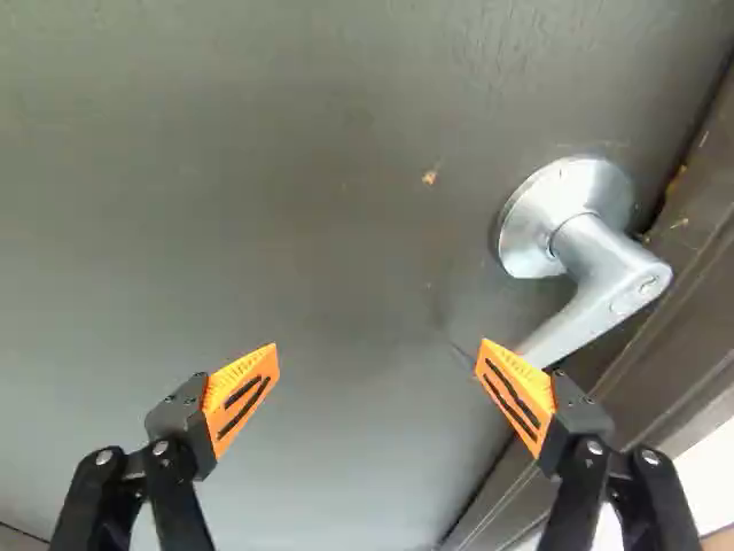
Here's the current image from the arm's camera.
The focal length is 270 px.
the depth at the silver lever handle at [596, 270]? It's about 0.135 m away.
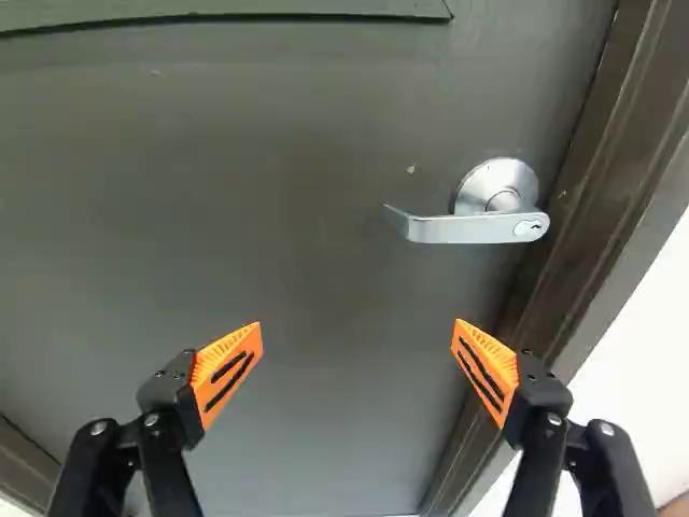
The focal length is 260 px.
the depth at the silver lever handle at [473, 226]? It's about 0.216 m away.
